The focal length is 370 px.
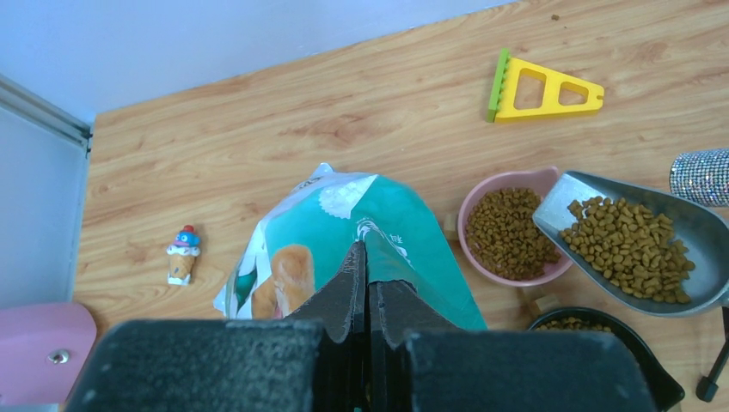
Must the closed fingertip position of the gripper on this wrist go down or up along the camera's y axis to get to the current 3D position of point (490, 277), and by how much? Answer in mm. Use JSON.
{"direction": "down", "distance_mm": 53}

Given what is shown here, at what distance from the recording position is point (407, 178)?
49.2 cm

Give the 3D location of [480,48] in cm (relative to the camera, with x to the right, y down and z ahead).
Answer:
(15.8, -23.3, 53.5)

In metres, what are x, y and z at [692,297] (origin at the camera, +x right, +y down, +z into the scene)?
(0.202, 0.055, 0.231)

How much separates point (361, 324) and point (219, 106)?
59.8 centimetres

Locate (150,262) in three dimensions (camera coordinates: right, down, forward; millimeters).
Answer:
(-314, 75, 526)

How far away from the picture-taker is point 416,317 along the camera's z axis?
0.261ft

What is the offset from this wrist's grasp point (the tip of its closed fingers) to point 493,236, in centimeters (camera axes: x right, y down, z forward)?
(13.7, 1.3, 26.4)

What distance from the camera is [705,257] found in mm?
235

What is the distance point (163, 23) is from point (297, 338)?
1.983 feet

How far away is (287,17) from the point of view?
1.713 feet

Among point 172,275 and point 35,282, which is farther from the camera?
point 35,282

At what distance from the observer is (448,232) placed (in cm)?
45.3

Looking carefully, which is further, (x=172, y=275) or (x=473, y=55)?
(x=473, y=55)

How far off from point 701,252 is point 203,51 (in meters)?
0.625

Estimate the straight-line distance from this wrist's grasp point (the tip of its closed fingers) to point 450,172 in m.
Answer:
0.355

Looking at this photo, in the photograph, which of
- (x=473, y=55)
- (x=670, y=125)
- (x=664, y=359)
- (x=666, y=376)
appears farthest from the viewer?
(x=473, y=55)

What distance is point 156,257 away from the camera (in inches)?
20.73

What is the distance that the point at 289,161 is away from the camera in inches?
21.05

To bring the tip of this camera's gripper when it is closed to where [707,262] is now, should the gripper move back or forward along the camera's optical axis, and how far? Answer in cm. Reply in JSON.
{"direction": "forward", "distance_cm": 8.3}

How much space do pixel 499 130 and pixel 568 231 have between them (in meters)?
0.225

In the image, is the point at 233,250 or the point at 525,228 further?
the point at 233,250

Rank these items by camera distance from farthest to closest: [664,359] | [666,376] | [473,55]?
[473,55] > [664,359] > [666,376]

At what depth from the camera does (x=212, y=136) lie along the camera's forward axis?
576 mm

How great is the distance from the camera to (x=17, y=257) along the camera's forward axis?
52.2cm

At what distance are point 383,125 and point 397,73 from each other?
8.9 cm

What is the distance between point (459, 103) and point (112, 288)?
0.556 meters
